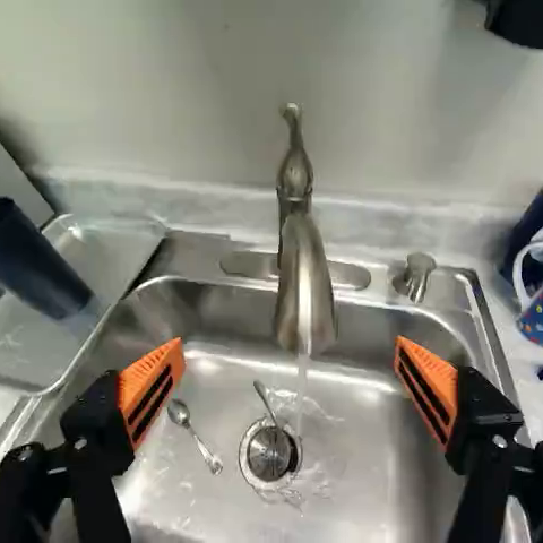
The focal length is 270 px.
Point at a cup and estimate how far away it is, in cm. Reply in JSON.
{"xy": [20, 260], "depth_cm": 32.3}
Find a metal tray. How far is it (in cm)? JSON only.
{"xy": [11, 341], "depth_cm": 38.7}
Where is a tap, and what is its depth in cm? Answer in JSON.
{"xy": [302, 284], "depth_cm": 20.7}
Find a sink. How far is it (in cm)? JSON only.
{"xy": [390, 454], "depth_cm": 48.2}
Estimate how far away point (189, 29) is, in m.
0.318
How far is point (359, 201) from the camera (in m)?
0.442
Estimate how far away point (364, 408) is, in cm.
52.8
